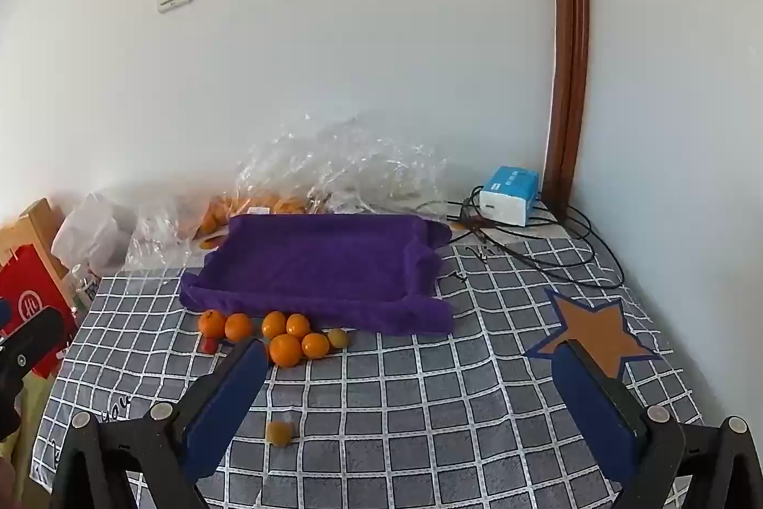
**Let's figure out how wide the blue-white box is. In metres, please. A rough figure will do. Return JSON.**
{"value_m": 0.09}

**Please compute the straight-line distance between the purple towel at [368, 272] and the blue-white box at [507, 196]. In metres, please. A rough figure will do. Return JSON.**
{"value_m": 0.28}

